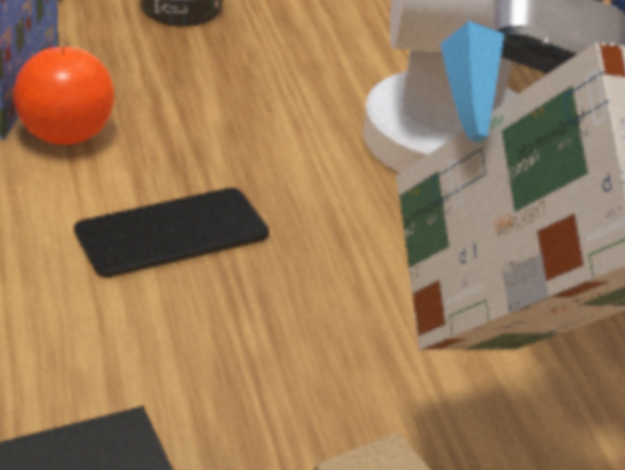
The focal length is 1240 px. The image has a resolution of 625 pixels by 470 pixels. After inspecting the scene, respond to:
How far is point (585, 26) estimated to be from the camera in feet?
2.26

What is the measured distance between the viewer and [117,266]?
0.90 m

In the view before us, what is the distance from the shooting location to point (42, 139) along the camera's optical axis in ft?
3.34

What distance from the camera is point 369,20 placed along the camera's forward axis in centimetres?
125.5

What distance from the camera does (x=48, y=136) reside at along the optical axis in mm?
1005

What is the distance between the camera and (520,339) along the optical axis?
707 millimetres

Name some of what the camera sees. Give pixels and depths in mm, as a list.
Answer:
- phone (169, 231): 938 mm

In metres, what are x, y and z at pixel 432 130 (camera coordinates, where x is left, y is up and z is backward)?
(-0.099, 0.087, -1.033)

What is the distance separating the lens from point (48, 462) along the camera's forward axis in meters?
0.72

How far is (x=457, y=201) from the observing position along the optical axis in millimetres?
678

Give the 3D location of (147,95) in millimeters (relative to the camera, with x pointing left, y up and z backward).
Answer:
(149, 125, -1106)
